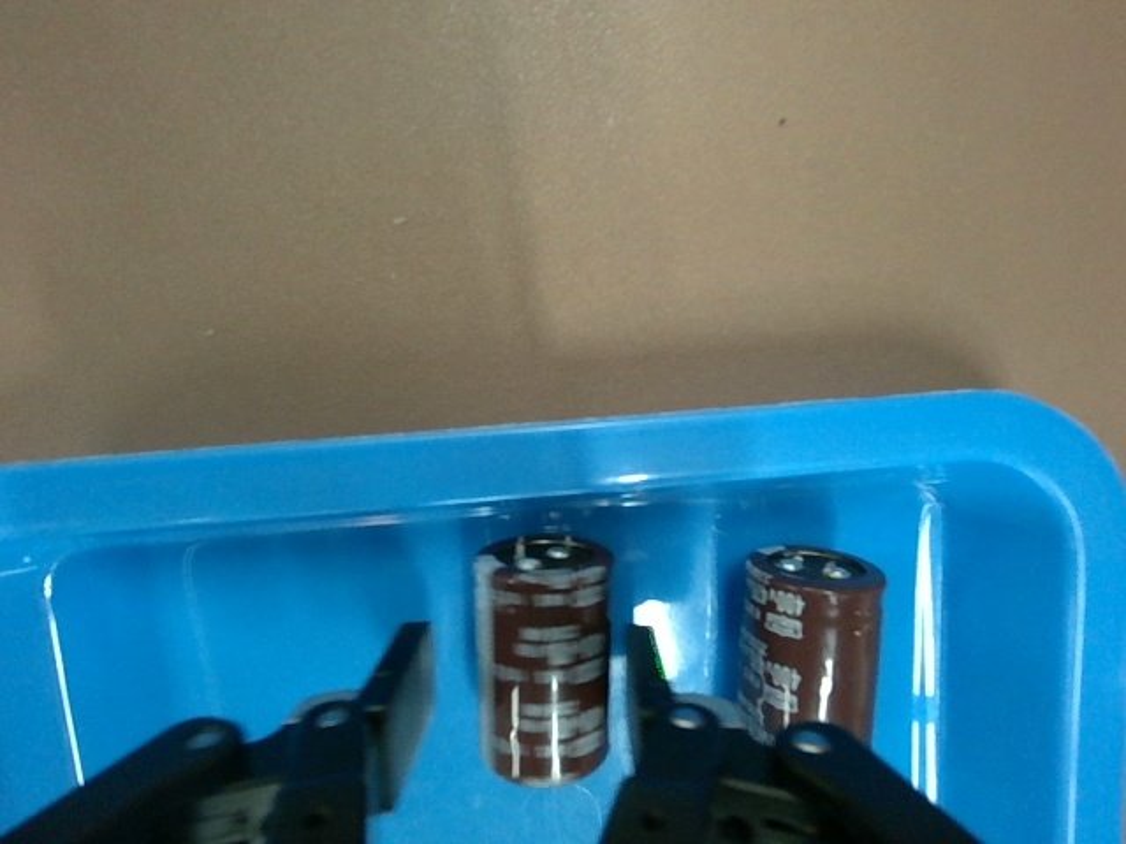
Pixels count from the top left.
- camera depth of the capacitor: 0.140m
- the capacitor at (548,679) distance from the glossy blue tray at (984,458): 0.098m
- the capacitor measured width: 0.028m
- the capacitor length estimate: 0.052m
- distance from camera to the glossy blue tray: 0.134m
